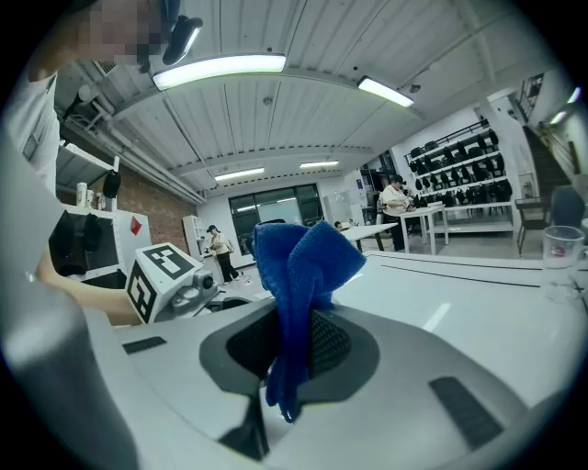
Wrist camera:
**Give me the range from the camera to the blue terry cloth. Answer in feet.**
~0.3 feet

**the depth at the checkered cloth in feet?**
Checkered cloth not visible

